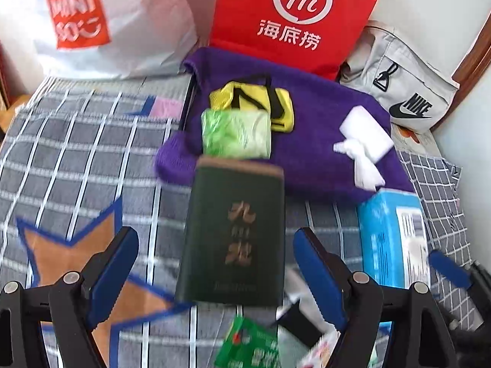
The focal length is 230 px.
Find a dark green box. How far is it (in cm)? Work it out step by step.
Pixel: (231, 235)
Endpoints: (184, 228), (285, 237)
Apparent size = √((285 - 184)² + (237 - 228)²) = 101 px
Actual size ≈ 7.7 cm
Depth = focal length · actual size / apparent size = 230 · 7.7 / 101 = 17.5 cm
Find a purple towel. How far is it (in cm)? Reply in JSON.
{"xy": [315, 147], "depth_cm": 30.0}
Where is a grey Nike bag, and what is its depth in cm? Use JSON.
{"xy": [406, 94], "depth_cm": 32.2}
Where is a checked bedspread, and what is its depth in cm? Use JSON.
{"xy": [68, 170], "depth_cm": 22.7}
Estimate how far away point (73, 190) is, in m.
0.217
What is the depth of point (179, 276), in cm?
15.0
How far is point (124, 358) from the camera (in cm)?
14.5
